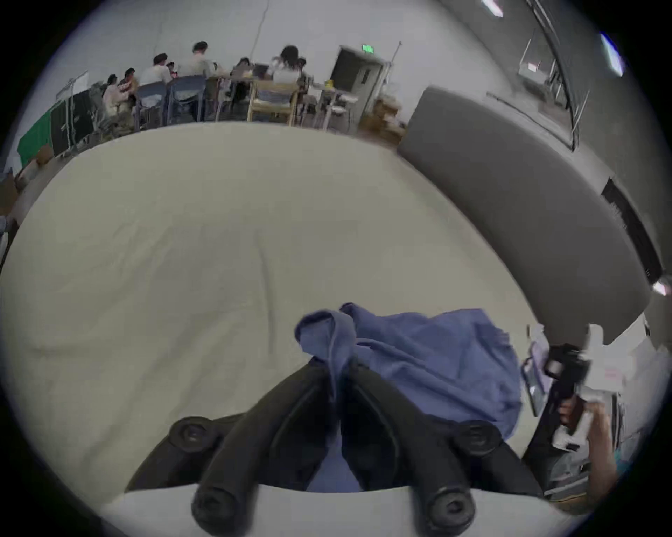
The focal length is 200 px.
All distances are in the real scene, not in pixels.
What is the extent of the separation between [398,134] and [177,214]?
216.28 inches

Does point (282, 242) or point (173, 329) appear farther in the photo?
point (282, 242)

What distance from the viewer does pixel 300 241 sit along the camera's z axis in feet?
1.10

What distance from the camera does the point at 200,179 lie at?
14.15 inches

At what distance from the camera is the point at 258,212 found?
1.136ft

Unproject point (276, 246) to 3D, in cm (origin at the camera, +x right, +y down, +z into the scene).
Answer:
(-9.6, -3.6, 30.9)

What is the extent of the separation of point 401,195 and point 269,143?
501 millimetres

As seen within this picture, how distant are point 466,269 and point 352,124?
6.00 meters

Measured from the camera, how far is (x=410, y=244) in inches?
17.35

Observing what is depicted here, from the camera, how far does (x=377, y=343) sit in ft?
0.64

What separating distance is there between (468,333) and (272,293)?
353 mm

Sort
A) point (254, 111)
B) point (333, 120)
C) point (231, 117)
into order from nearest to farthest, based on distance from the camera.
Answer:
point (254, 111)
point (231, 117)
point (333, 120)

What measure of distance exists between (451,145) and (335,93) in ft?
7.28

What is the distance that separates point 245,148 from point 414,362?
704 millimetres

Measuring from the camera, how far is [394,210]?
521mm

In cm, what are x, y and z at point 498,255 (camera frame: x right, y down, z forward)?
(65.0, -5.8, 62.4)

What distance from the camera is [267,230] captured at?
324 mm

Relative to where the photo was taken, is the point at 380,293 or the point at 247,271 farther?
the point at 380,293

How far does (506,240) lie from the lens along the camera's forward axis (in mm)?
584

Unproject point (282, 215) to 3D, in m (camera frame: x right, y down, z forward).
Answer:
(-0.102, -0.102, 0.360)

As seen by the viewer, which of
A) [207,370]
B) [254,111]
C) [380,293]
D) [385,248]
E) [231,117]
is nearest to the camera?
[207,370]

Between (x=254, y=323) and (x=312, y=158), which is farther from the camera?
(x=312, y=158)

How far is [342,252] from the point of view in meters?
0.35
